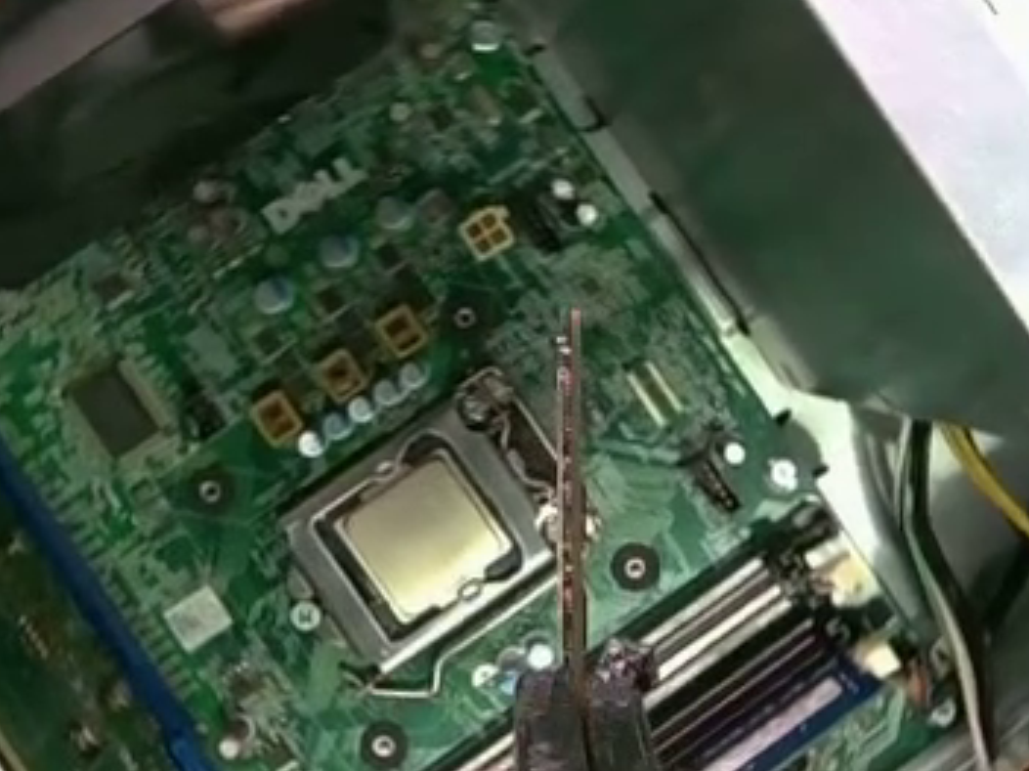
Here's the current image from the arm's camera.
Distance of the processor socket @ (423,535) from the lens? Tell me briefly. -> It's roughly 280mm from the lens.
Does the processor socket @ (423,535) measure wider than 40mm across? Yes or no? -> yes
